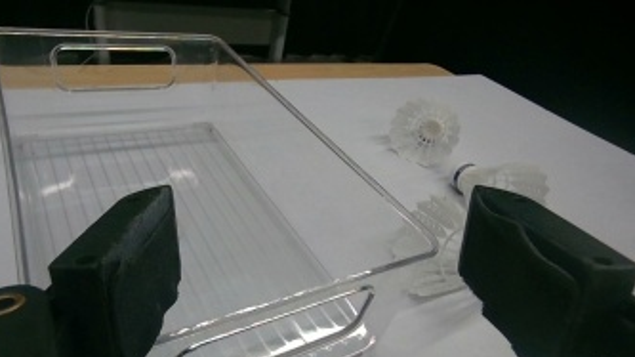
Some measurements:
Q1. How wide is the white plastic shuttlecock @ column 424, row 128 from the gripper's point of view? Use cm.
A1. 6.3 centimeters.

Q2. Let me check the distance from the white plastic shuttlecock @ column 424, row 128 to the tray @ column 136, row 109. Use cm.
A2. 27.1 centimeters.

